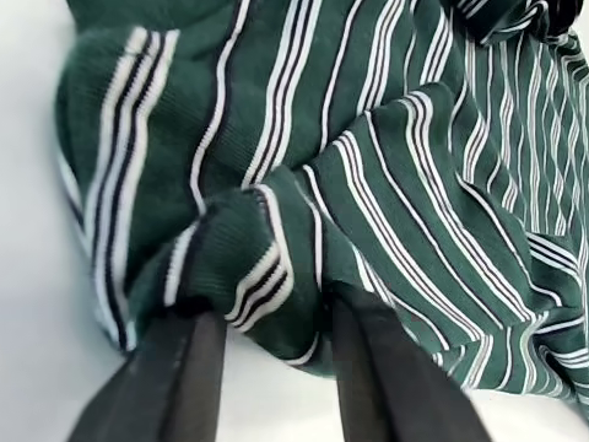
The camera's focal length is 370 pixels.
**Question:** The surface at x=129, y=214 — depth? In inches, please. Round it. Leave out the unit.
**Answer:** 4

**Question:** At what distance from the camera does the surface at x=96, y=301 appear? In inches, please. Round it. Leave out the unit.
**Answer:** 4

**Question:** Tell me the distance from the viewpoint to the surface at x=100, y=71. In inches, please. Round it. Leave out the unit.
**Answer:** 4

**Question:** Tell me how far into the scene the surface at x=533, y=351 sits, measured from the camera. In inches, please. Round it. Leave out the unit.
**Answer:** 8

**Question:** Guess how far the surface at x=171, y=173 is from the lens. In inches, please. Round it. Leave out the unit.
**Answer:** 4

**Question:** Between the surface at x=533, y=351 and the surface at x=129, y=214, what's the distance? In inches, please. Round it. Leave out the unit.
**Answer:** 8

